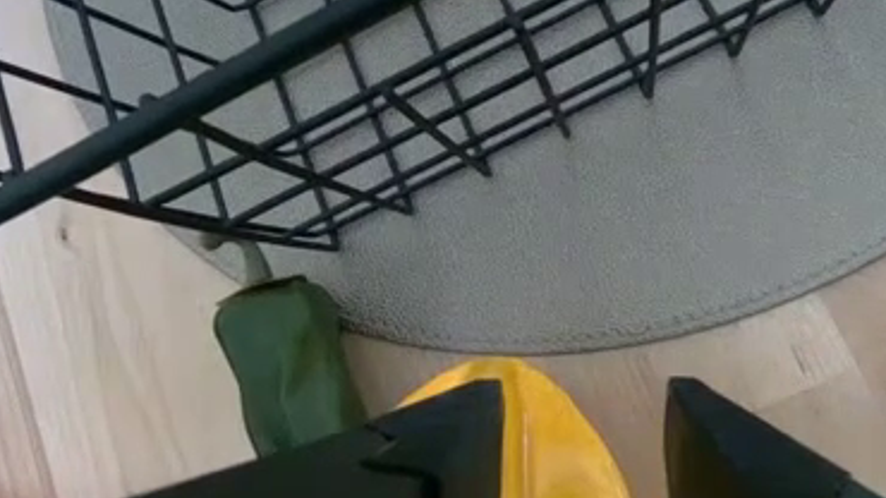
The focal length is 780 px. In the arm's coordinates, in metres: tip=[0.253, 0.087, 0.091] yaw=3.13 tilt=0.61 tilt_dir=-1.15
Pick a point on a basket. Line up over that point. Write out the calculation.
Basket: pixel (494, 27)
Going straight down, the gripper lands at: (652, 433)
Gap right in the image ≈ -0.017 m
Gap up in the image ≈ 0.069 m
Image right, in the arm's axes = (cos(yaw), sin(yaw)) = (cos(3.13), sin(3.13)) = (-1.000, 0.012)
Image up, in the arm's axes = (-sin(yaw), cos(yaw)) = (-0.012, -1.000)
Move = gap right × image right + gap up × image up = -0.017 × (-1.000, 0.012) + 0.069 × (-0.012, -1.000) = (0.016, -0.069) m
Target = tip + move = (0.253, 0.087) + (0.016, -0.069) = (0.269, 0.018) m
Distance to move = √(0.016² + (-0.069)²) = 0.071 m
Lined up before the move (within 0.02 m)? 0.071 ≥ 0.02, so no
